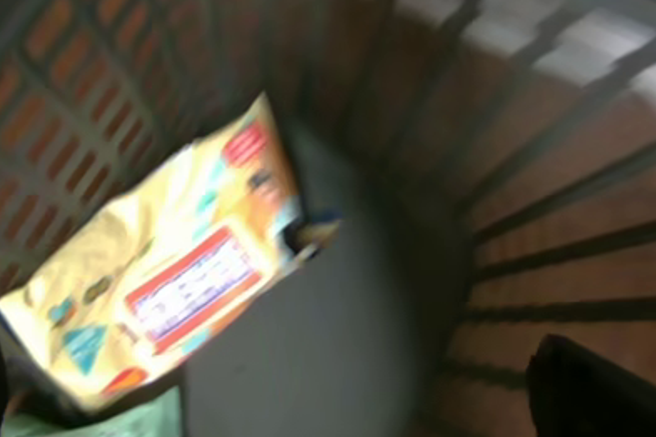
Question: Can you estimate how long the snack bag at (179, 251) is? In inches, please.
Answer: 7.6 inches

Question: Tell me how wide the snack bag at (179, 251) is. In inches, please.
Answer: 4.1 inches

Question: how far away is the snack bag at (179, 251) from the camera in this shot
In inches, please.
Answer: 13.4 inches

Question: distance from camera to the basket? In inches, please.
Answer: 10.0 inches

